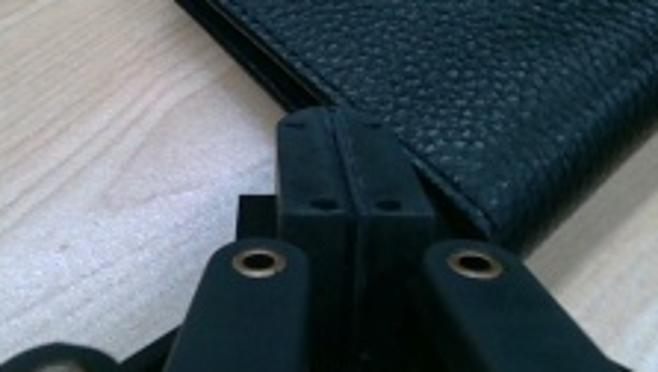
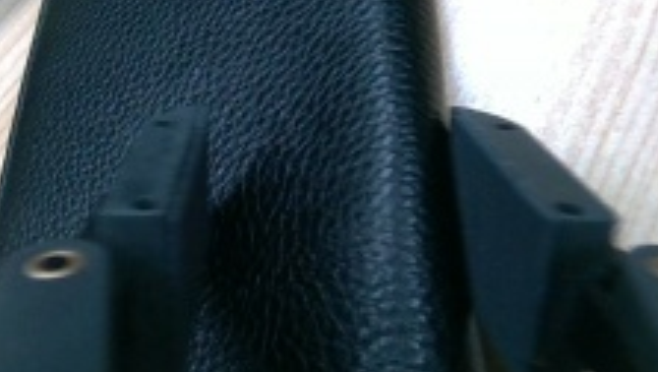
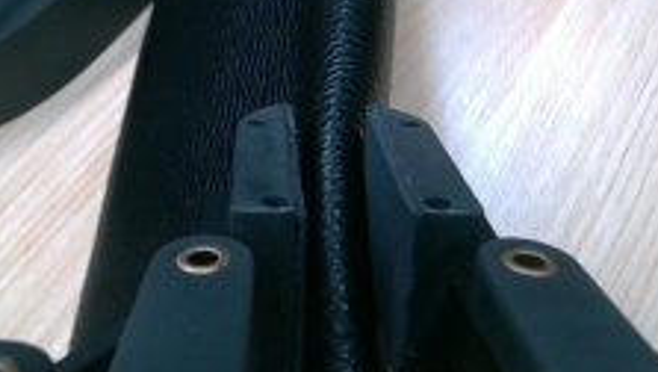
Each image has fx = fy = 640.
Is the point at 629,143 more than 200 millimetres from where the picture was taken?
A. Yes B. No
B.
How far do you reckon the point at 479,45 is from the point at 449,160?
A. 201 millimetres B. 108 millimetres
B.
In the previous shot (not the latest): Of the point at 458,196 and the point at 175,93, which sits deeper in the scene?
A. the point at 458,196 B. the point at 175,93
B.
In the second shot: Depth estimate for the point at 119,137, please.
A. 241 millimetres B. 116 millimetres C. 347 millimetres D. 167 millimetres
B.
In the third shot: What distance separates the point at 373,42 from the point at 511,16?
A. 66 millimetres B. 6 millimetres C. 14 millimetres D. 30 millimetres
A.
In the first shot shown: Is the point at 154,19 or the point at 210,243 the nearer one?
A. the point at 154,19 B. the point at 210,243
B.
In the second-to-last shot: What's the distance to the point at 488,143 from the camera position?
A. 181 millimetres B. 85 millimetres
B.
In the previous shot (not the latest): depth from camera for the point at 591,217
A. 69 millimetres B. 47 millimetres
A.
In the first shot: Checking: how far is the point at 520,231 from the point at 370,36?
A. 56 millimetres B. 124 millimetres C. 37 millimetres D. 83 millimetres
C.
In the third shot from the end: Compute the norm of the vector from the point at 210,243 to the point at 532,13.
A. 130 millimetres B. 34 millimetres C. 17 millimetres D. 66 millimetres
D.
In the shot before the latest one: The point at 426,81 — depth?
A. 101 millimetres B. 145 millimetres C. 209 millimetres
A.
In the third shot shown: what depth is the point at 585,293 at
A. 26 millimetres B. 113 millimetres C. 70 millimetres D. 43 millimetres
C.
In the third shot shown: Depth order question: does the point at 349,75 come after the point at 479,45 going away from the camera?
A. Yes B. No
B.
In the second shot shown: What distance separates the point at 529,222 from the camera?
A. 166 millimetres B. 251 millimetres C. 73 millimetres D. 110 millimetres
C.
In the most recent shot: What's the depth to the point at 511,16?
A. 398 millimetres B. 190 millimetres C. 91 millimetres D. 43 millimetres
B.
